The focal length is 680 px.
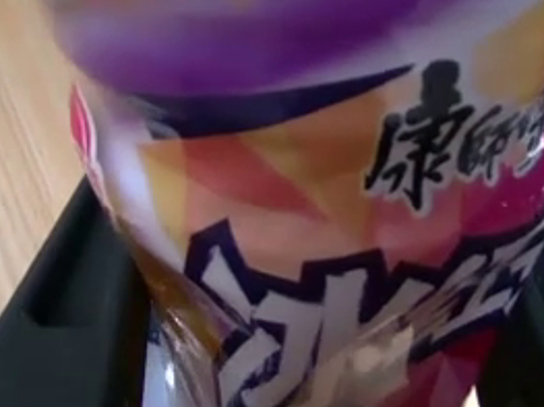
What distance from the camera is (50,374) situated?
2.94 inches

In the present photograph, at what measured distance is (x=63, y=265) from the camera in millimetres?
89

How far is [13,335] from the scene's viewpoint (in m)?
0.078

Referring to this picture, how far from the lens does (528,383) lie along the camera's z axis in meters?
0.083

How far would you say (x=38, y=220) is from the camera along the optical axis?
224 mm

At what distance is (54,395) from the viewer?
0.238ft
